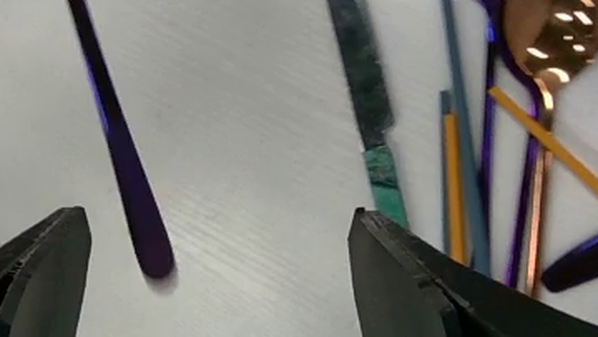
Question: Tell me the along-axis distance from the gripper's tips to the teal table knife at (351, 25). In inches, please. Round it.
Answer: 6 in along the approach axis.

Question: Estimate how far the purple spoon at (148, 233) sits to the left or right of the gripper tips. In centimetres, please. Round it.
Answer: Close to 4 cm left.

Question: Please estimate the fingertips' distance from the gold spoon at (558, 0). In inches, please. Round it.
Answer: Roughly 7 in.

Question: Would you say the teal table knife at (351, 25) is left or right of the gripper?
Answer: The answer is right.

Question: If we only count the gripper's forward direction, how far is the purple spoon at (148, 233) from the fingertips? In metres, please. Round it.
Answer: I'd say 0.11 m.

